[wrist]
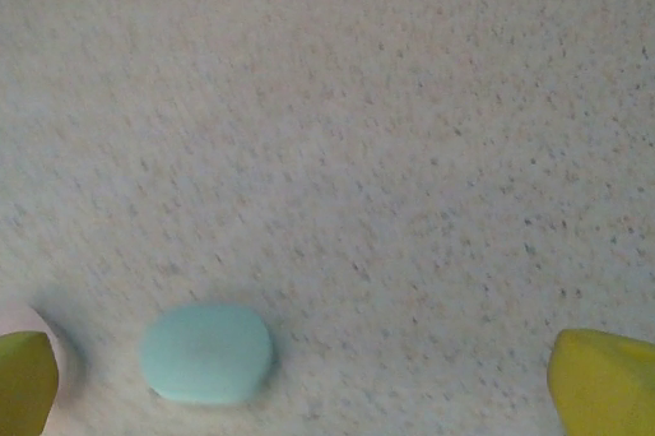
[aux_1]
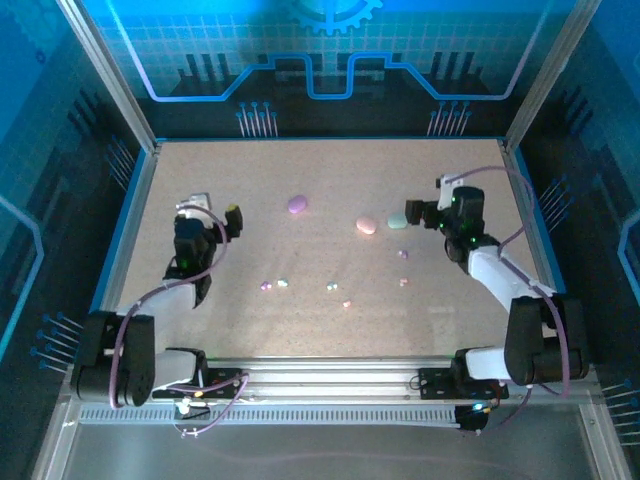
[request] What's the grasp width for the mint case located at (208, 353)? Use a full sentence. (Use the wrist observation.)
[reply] A grasp on the mint case located at (208, 353) requires a jaw opening of about 2.3 inches.
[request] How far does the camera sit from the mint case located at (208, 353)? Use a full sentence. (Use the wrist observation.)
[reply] The mint case located at (208, 353) is at a depth of 8.5 inches.
